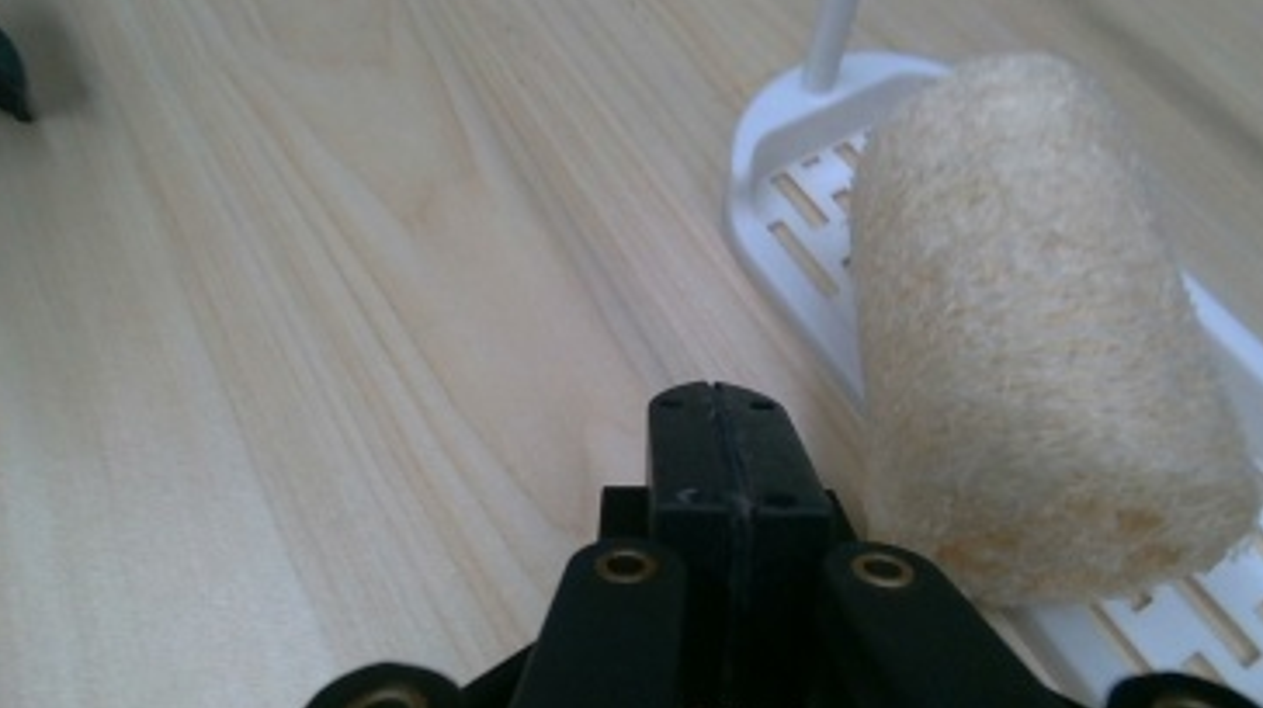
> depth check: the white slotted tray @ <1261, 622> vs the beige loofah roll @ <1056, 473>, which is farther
I'd go with the white slotted tray.
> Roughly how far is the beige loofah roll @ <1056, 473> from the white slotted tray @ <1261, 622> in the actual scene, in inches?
Best guess: 2.7 inches.
